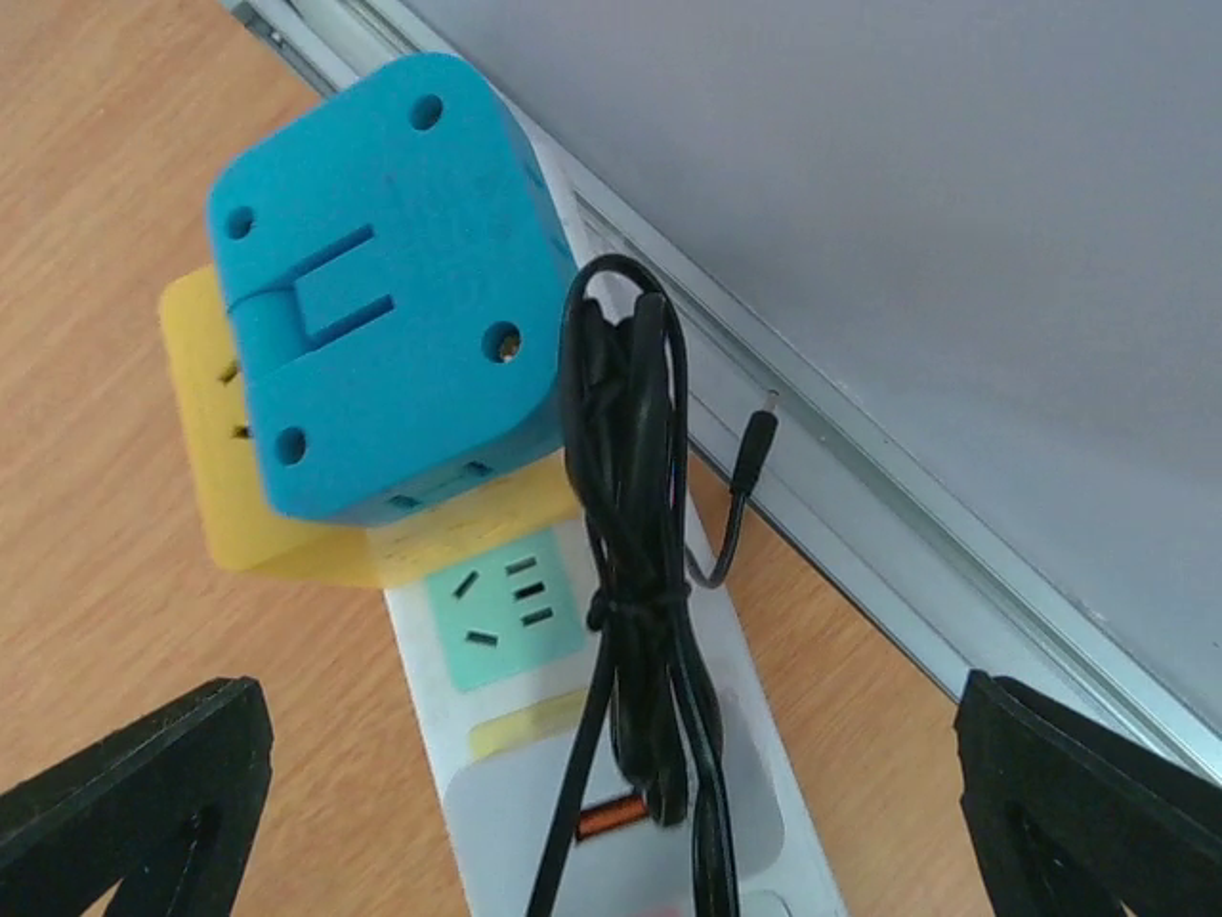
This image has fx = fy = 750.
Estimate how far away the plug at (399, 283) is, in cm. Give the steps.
Physical span ~ 6.7 cm
Endpoints: (355, 82), (447, 500)
Span in the image = sqrt((447 - 355)**2 + (500 - 82)**2) = 428 px
Depth = focal length * physical span / span in the image = 750 * 6.7 / 428 = 11.7 cm
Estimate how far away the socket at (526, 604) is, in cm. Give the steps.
Physical span ~ 3.6 cm
Endpoints: (440, 639), (579, 584)
Span in the image = sqrt((579 - 440)**2 + (639 - 584)**2) = 149 px
Depth = focal length * physical span / span in the image = 750 * 3.6 / 149 = 18.1 cm
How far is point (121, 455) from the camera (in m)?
0.241
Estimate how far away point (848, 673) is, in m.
0.191
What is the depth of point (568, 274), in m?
0.107
